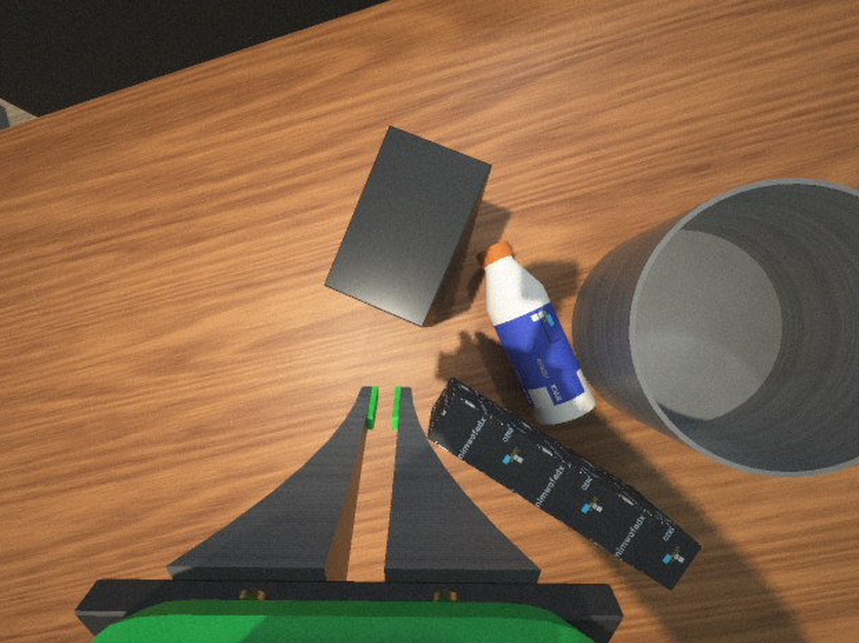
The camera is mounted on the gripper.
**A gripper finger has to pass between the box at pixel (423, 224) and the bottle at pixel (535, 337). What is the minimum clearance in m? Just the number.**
0.012

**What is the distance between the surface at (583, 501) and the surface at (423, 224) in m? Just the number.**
0.217

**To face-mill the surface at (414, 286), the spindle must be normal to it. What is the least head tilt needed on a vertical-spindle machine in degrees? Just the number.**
0

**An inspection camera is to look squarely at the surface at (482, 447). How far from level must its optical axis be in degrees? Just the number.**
90

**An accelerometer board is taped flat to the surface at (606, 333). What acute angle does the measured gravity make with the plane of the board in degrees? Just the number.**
1

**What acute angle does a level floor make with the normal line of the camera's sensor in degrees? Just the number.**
87

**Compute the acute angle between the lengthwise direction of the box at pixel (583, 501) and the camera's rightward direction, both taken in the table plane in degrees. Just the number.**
31

